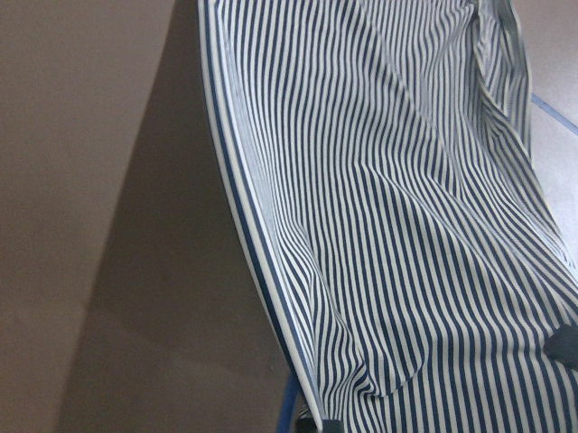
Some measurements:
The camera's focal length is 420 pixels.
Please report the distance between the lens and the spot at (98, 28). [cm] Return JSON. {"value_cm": 25.6}
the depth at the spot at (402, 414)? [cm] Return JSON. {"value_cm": 24.8}
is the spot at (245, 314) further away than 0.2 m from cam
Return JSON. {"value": true}
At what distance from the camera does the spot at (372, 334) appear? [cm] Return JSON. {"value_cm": 26.1}
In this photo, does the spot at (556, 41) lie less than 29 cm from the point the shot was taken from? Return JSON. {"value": false}
